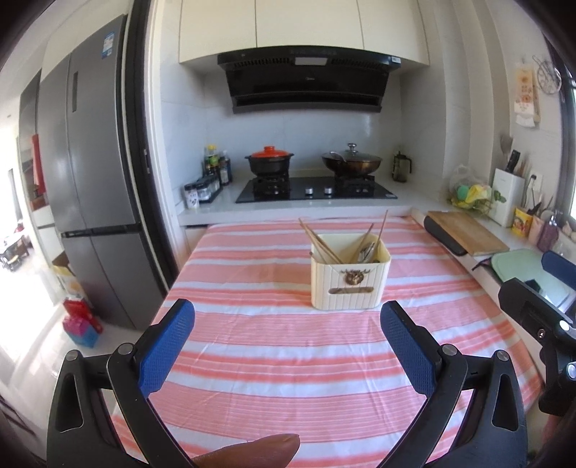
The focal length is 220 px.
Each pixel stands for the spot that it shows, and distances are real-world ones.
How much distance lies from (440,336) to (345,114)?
4.225 feet

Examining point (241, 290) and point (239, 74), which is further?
point (239, 74)

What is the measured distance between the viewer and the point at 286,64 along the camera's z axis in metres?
0.88

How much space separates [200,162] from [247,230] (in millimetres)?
623

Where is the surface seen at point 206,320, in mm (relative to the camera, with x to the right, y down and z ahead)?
(-177, 183, 448)

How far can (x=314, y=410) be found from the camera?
268 millimetres

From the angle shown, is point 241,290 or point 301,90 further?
point 301,90

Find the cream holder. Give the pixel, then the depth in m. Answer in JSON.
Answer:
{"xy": [350, 279], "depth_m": 0.419}

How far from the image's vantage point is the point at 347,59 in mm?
768

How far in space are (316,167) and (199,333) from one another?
47.36 inches

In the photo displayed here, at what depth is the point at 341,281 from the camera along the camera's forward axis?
42.5 centimetres

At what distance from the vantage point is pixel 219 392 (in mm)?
296

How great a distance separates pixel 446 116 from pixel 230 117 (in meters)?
1.21

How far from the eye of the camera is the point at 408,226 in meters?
0.81

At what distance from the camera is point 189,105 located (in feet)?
3.04

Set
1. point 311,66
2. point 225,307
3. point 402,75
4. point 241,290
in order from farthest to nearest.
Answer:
point 402,75
point 311,66
point 241,290
point 225,307

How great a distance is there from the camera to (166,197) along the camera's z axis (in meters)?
0.79

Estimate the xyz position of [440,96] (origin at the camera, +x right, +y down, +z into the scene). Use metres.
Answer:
(0.759, -0.695, 0.722)
